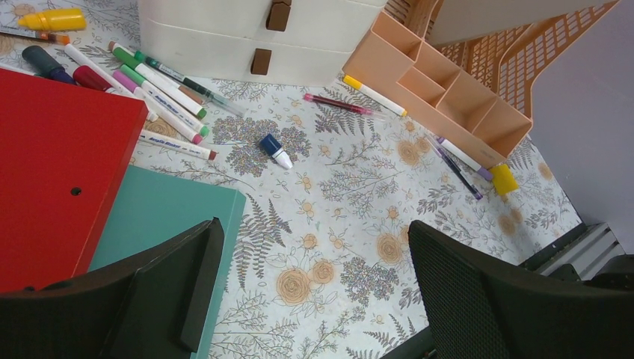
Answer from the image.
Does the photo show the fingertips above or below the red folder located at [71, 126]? Below
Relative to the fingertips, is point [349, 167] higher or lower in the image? Higher
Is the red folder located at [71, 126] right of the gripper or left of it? Left
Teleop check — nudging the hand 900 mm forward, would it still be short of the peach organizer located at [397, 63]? No
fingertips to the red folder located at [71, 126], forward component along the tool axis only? 15.5 cm
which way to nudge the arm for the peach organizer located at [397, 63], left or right Right
